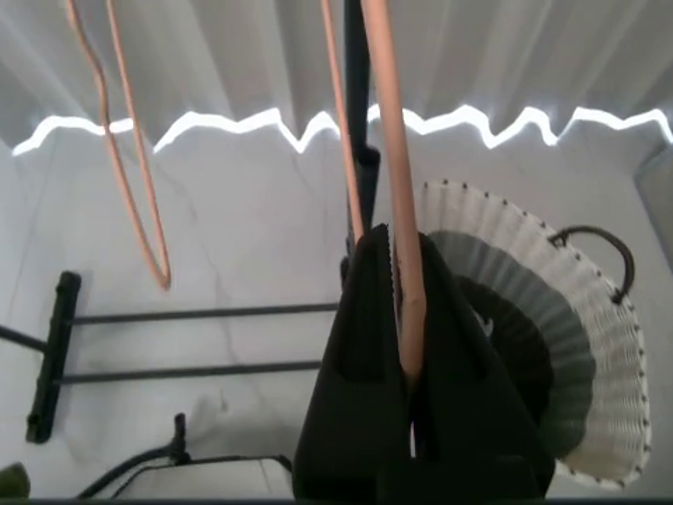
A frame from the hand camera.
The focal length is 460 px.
I'd like to know which is nearer the camera: pixel (293, 76) or pixel (431, 128). Reply in plain English.

Pixel (293, 76) is closest.

How far is pixel (115, 357) away from pixel (431, 128)? Reply in plain English.

Somewhere around 1.07 m.

is pixel (93, 129) closer than 0.7 m to the camera
Yes or no?

no

Give me the direct distance from pixel (93, 129) to pixel (634, 243). Reply in plain English.

Around 1.60 m, point to point.

camera to pixel (289, 278) distance pls
Reply in plain English.

I'd say 1.20 m.

